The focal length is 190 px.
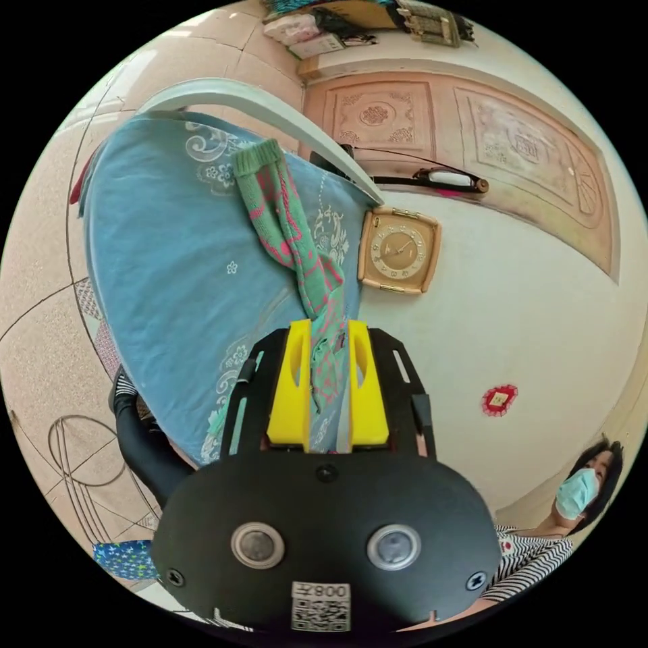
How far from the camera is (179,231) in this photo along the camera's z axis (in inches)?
7.83

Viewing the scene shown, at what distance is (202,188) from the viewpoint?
0.642ft

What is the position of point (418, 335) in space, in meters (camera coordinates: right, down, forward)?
(0.548, 0.034, 1.058)

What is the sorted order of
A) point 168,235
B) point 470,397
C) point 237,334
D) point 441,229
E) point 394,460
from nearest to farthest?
point 394,460
point 168,235
point 237,334
point 441,229
point 470,397

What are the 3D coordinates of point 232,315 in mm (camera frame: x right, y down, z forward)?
(-201, -30, 376)

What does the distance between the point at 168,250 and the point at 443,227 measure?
103.9 centimetres

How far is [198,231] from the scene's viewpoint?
23.1cm

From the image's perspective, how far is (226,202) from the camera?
9.72 inches

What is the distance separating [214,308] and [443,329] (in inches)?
43.09

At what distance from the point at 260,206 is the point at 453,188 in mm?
956

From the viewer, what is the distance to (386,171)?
0.734 m

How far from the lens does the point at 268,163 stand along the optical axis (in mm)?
231

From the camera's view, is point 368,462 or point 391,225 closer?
point 368,462

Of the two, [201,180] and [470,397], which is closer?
[201,180]

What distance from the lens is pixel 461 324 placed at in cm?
90.6

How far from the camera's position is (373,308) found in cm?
111.4

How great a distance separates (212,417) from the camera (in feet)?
1.230

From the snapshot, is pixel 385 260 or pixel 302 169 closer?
pixel 302 169

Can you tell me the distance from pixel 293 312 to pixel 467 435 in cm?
172.3

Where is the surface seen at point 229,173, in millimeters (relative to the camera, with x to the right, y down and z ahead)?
(-157, -253, 220)

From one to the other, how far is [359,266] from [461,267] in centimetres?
53.3

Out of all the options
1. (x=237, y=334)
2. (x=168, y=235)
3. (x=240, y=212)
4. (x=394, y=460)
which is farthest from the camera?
(x=237, y=334)

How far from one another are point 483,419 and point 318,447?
4.310 feet
